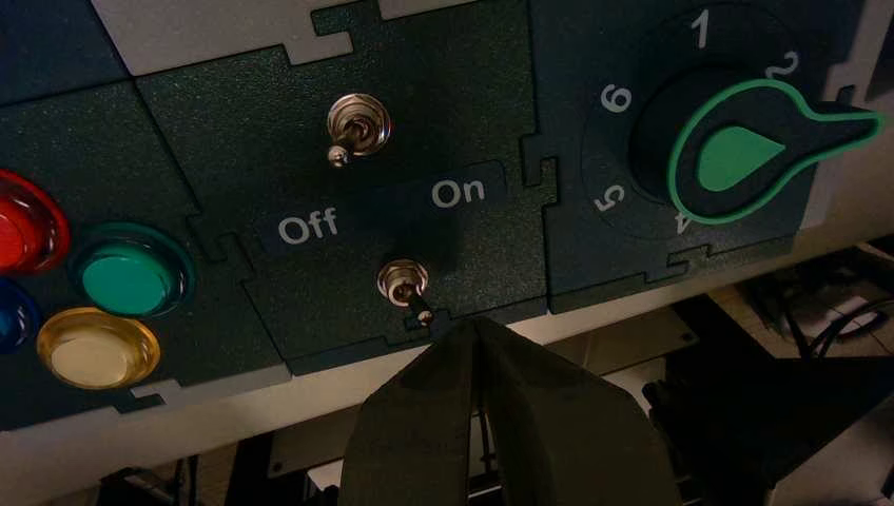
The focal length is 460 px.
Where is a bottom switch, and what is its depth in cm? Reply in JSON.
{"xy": [404, 284], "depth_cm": 14.9}
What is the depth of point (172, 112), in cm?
11.5
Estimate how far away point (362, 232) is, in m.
0.14
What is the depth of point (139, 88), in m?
0.11
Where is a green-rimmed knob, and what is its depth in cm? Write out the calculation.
Pixel: (737, 153)
Opposite edges: (710, 69), (783, 187)
Apparent size = √((783 − 710)² + (187 − 69)²) = 139 px
True size ≈ 4.1 cm
Depth = focal length × true size / apparent size = 460 × 4.1 / 139 = 13.6 cm
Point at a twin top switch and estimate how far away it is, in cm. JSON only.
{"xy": [357, 124], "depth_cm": 11.8}
